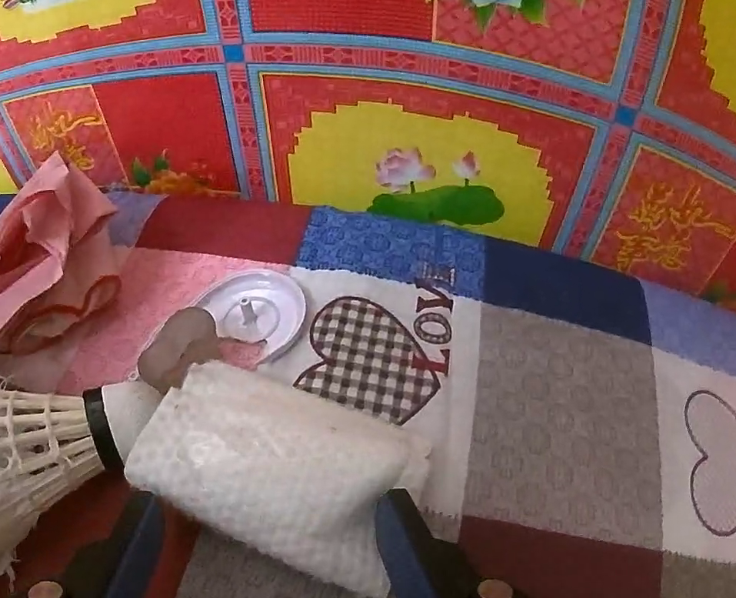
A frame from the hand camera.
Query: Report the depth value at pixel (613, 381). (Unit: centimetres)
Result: 15.5 centimetres
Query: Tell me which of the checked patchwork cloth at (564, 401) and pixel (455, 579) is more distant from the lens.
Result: the checked patchwork cloth at (564, 401)
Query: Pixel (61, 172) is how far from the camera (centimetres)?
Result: 14.4 centimetres
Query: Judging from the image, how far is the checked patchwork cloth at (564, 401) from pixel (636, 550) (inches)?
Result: 2.2 inches
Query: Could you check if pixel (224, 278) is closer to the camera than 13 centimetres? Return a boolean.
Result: false
